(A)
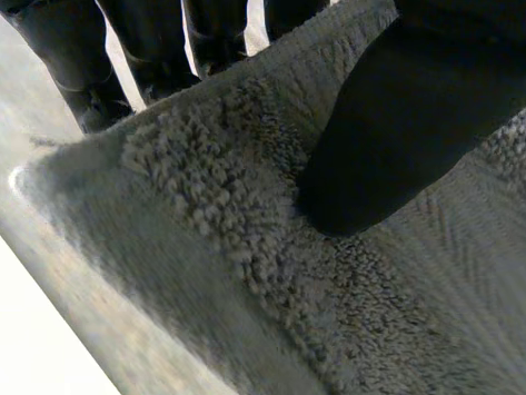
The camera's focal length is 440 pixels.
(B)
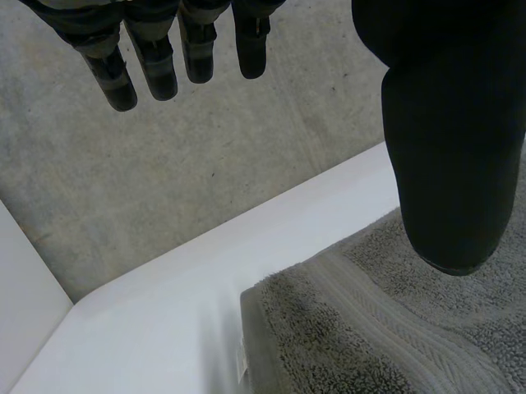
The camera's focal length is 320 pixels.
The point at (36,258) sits 576 mm from the camera.
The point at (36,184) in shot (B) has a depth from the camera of 562 mm.
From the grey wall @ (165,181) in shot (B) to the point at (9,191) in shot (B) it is 261 mm.
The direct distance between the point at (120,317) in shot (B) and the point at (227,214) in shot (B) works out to 272 mm.
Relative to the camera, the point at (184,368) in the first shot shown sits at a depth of 709 mm.
